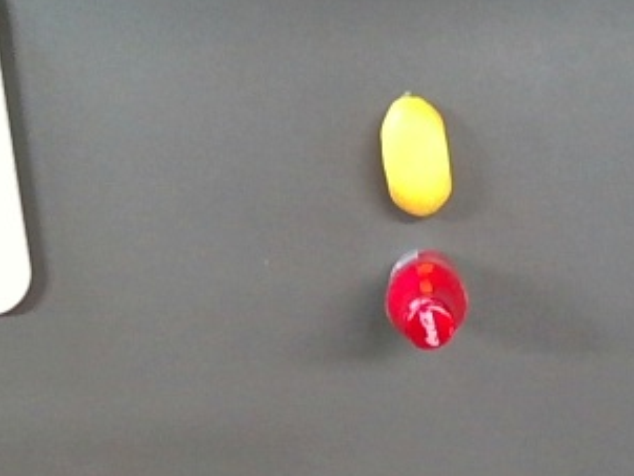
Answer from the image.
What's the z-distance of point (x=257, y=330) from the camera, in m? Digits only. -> 0.631
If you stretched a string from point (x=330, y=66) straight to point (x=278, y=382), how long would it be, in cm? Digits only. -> 24.3
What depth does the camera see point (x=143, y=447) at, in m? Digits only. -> 0.644
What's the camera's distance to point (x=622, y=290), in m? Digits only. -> 0.602
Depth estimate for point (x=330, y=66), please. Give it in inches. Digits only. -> 24.2
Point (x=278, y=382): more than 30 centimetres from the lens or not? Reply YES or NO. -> YES
